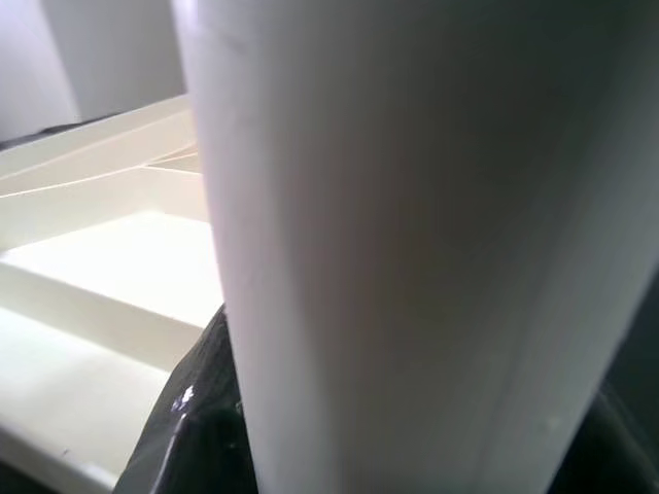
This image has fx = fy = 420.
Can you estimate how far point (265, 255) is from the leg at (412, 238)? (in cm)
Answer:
2.0 cm
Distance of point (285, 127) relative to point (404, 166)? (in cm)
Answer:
roughly 1.5 cm
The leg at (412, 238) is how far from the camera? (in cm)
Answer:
4.8 cm from the camera.
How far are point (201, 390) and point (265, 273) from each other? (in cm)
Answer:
roughly 2.0 cm
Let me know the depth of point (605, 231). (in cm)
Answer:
Its depth is about 5.2 cm.
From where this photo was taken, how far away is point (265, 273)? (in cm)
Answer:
Roughly 5.8 cm from the viewpoint.
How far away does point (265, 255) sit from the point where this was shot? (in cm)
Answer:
Its depth is about 5.7 cm.
